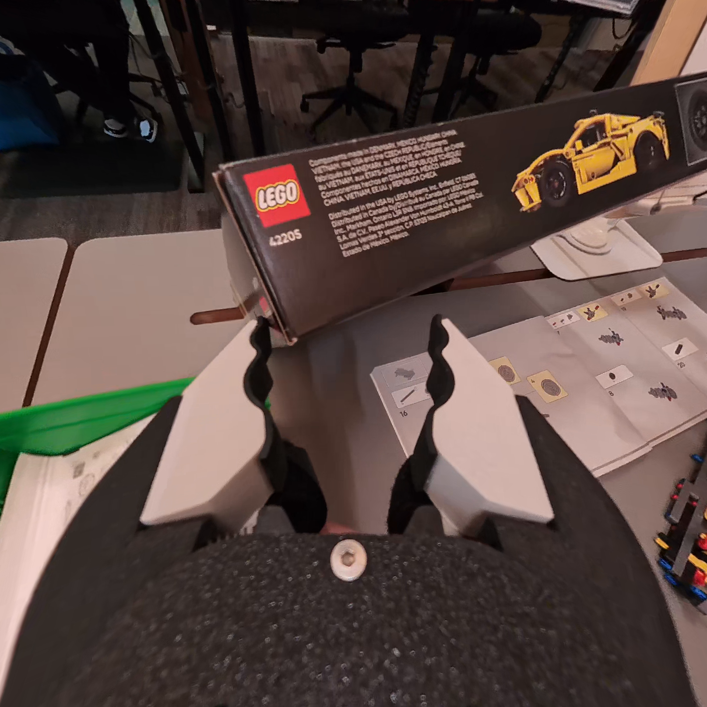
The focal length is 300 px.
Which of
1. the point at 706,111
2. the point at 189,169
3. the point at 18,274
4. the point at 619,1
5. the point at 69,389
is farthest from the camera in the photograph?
the point at 189,169

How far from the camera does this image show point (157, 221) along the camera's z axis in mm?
1421

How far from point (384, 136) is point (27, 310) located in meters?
0.47

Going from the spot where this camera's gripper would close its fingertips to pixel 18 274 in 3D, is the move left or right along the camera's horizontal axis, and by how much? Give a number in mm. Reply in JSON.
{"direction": "left", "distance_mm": 430}

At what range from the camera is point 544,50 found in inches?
122.50

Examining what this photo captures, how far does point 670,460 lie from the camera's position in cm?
33.5

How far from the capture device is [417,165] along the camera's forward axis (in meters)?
0.14

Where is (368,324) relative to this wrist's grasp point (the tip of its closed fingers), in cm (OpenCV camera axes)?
(2.0, -2.3, 24.1)

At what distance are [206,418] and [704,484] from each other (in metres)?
0.49

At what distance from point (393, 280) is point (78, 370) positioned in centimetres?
38.0

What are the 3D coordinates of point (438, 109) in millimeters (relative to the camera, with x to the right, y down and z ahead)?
(482, -1390, 1693)

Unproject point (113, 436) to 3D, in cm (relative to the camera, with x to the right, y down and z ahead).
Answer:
(-20.4, 7.1, 25.2)

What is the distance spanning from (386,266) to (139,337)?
35.1 centimetres

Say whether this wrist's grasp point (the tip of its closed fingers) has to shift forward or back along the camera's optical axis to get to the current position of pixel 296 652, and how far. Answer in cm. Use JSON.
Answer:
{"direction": "back", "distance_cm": 11.2}

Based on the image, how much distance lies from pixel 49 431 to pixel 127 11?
3.77 m

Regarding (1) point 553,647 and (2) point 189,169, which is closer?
(1) point 553,647

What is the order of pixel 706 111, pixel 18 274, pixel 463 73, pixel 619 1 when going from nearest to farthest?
pixel 706 111, pixel 18 274, pixel 619 1, pixel 463 73

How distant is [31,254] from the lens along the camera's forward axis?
1.307 feet

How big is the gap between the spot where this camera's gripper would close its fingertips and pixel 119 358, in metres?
0.33

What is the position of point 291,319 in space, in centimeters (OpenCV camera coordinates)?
(-2.6, -1.4, 12.1)

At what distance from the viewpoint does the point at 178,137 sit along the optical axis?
1.76 metres

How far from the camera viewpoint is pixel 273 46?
258.0 cm

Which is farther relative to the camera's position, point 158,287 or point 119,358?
point 158,287

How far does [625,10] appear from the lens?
92.1 cm

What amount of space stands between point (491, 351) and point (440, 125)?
29.5 centimetres

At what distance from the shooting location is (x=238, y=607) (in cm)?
4.4
